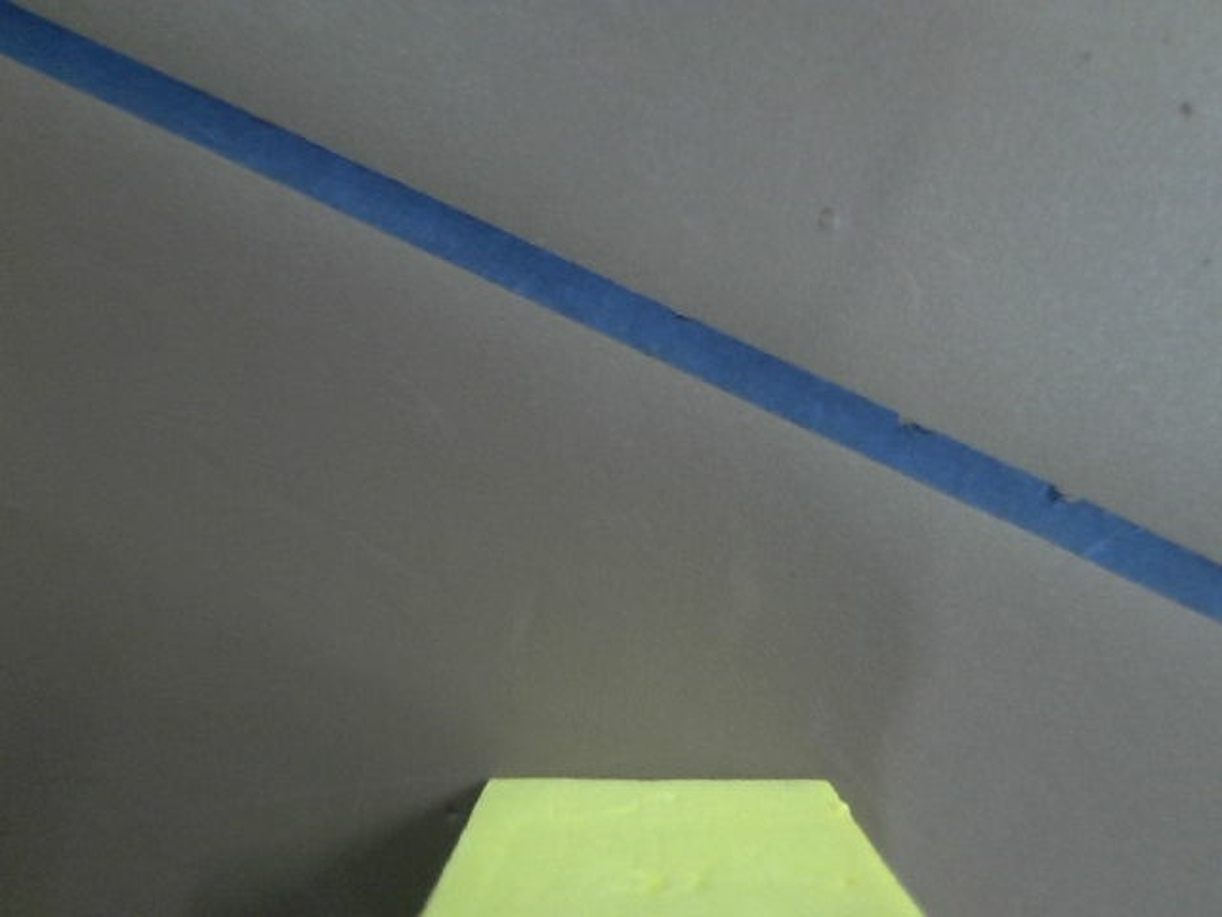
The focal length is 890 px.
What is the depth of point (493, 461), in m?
0.165
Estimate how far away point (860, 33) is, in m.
0.168
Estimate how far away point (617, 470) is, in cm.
16.5
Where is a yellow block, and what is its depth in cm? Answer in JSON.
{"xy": [548, 849], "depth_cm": 12.8}
